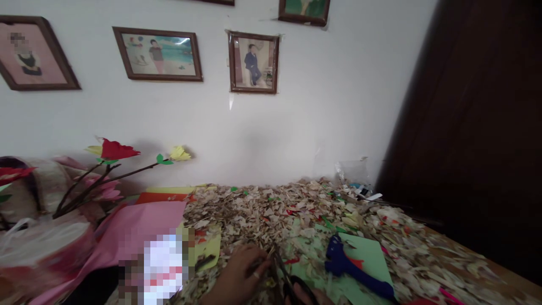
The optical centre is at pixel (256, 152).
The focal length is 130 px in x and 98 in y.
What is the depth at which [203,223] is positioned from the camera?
37.8cm

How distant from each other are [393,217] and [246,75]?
0.763 meters

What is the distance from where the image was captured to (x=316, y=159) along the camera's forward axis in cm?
59.8

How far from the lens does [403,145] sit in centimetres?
56.3

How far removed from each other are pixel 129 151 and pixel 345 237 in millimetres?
659

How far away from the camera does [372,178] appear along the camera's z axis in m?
0.660

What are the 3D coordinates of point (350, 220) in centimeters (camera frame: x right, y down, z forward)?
(27.7, 26.8, 39.6)

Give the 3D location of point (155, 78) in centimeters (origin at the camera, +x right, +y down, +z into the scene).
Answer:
(-29.4, -28.3, 38.9)

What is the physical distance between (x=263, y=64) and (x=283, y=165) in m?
0.483

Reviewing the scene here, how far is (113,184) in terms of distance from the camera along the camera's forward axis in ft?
1.340

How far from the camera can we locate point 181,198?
506 millimetres

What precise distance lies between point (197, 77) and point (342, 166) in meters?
0.720

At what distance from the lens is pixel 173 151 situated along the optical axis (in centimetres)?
45.0

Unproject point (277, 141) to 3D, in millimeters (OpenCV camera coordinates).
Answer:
(85, -58, 572)

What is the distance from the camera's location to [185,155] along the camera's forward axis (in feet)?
1.447

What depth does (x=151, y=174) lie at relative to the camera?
1.773ft

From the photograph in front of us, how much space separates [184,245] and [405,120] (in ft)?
3.294

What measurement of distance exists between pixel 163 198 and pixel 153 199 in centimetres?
3.1
